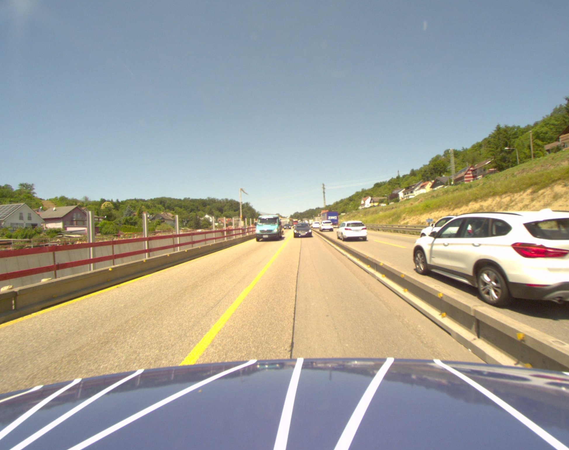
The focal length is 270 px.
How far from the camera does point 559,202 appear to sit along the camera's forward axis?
621 inches

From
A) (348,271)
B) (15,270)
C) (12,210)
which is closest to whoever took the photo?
(348,271)

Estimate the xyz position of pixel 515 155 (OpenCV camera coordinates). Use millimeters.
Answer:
(55764, -16615, 60712)

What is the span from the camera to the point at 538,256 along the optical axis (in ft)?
11.2

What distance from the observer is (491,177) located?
5085 cm

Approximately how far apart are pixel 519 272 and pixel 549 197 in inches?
796

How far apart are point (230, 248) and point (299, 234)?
908cm

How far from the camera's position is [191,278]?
28.2ft

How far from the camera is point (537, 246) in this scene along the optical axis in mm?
3466

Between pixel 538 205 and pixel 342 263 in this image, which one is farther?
pixel 538 205

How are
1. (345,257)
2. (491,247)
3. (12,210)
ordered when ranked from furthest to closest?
(12,210) > (345,257) > (491,247)

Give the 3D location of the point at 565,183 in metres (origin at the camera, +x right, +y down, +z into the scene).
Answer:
(19.32, -2.84, 17.05)

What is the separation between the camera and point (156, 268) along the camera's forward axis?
9.61 m

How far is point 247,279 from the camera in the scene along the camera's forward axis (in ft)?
26.4

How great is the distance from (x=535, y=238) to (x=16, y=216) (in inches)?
4449

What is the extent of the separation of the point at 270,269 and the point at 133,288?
4195 mm

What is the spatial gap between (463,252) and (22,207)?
113m

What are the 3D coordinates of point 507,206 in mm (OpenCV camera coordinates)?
(17801, -1471, 20050)

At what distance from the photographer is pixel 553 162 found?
117 ft

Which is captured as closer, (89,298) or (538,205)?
(89,298)

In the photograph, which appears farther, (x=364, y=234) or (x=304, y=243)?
(x=304, y=243)

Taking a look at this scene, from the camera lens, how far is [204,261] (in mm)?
12614

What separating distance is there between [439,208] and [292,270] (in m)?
29.1
